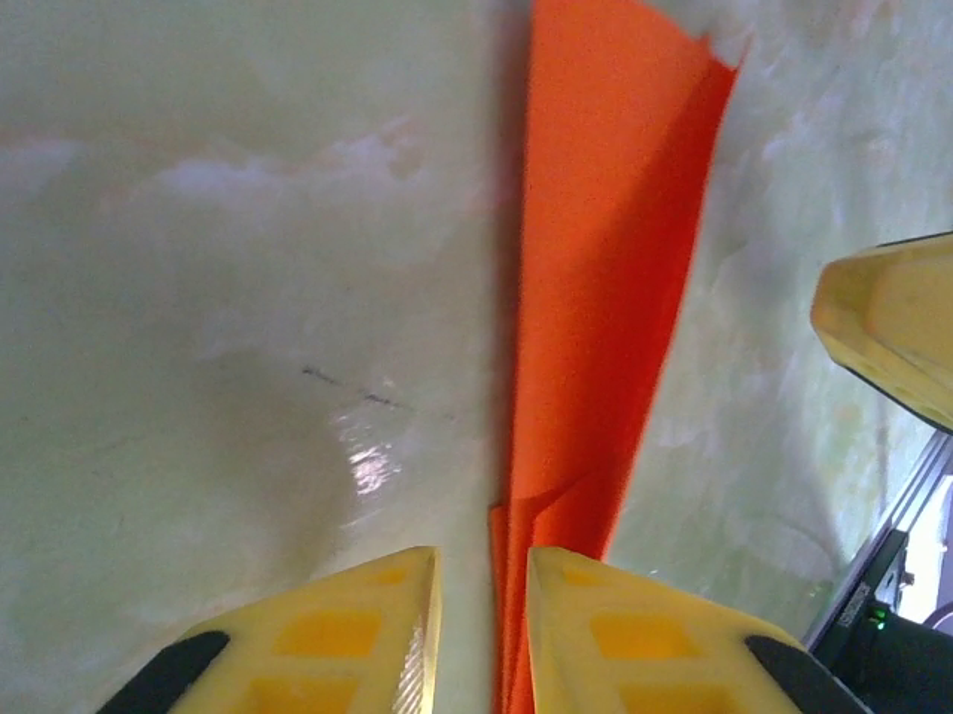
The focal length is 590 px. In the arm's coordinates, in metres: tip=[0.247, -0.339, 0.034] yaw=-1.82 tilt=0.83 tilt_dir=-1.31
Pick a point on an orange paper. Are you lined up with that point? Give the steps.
Orange paper: at (630, 92)
Where the gripper would land if lowered vertically: (409, 503)
Error right in the image ≈ 0.058 m
Error up in the image ≈ 0.084 m
Image right, in the arm's axes = (cos(yaw), sin(yaw)) = (cos(-1.82), sin(-1.82)) = (-0.247, -0.969)
Image up, in the arm's axes = (-sin(yaw), cos(yaw)) = (0.969, -0.247)
Move = error right * image right + error up * image up = 0.058 * (-0.247, -0.969) + 0.084 * (0.969, -0.247) = (0.067, -0.077) m
New position = tip + move = (0.247, -0.339) + (0.067, -0.077) = (0.314, -0.416) m
Distance to move = sqrt(0.067^2 + (-0.077)^2) = 0.102 m
Lined up (within 0.02 m)? 0.102 >= 0.02, so no
